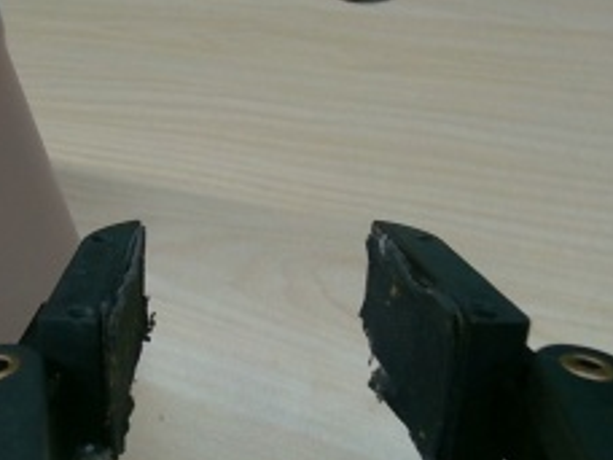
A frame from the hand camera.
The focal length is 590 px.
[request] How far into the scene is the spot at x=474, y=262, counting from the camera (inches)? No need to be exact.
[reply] About 10 inches.
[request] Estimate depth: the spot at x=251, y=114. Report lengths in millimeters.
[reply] The camera is 319 millimeters from the spot at x=251, y=114.
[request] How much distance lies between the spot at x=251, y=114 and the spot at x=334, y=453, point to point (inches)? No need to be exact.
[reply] Roughly 7 inches.
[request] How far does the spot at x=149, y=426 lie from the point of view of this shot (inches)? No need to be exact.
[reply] Looks like 8 inches.
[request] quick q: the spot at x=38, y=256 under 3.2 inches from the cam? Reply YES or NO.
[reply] NO.
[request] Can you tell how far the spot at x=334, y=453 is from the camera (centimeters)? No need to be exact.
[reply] 19 centimeters.
